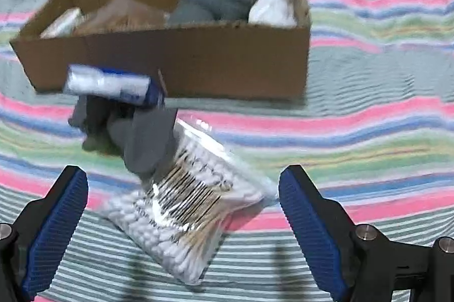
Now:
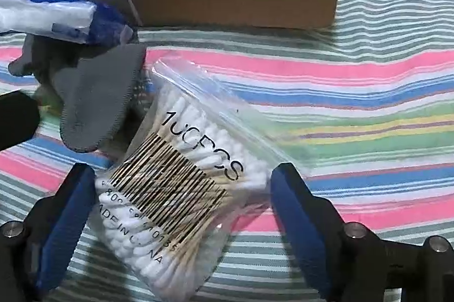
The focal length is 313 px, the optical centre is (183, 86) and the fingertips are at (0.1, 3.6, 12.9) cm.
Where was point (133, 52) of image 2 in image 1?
[169, 113]
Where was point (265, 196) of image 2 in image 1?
[247, 202]
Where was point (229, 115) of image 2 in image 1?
[225, 155]
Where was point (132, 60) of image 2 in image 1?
[170, 117]
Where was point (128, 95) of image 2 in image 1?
[168, 138]
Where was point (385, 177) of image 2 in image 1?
[342, 190]
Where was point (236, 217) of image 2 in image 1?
[227, 215]
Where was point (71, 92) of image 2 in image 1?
[130, 135]
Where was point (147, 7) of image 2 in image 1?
[172, 83]
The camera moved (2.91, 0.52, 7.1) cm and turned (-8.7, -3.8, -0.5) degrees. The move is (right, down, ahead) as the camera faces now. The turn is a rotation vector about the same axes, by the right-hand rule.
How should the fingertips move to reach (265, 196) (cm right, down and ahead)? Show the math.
Same point in image 1: (247, 202)
Lens distortion: too large to triangulate
Estimated depth ≈ 11.3 cm
Right of the camera ≈ 3.2 cm
Down from the camera ≈ 4.3 cm
From the fingertips = (right, down, depth) - fingertips = (3.2, 4.3, 11.3) - (0.1, 3.6, 12.9) = (3.1, 0.7, -1.6) cm
Between the fingers? maybe
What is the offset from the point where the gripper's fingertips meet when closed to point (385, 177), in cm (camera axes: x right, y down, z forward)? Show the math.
Same point in image 1: (342, 190)
Lens distortion: too large to triangulate
Estimated depth ≈ 11.0 cm
Right of the camera ≈ 8.7 cm
Down from the camera ≈ 3.9 cm
From the fingertips = (right, down, depth) - fingertips = (8.7, 3.9, 11.0) - (0.1, 3.6, 12.9) = (8.6, 0.3, -1.9) cm
Between the fingers? no
